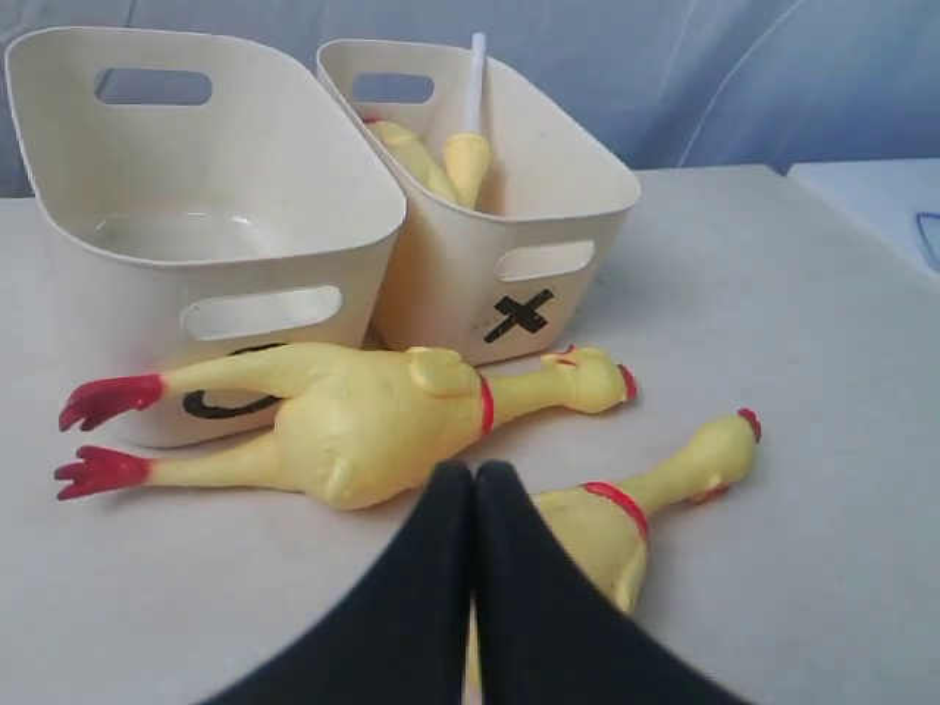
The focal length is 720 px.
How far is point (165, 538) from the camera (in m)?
0.372
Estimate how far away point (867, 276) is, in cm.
81.4
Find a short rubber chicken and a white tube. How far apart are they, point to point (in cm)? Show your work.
Short rubber chicken: at (367, 419), depth ~ 36.8 cm
White tube: at (478, 52), depth ~ 60.6 cm
Offset in the image plane ~ 28.0 cm
Depth offset = 60.6 - 36.8 = 23.8 cm
Total distance = sqrt(offset in the image plane**2 + depth offset**2) = sqrt(28.0**2 + 23.8**2) = 36.7 cm
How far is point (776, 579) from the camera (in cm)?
45.4
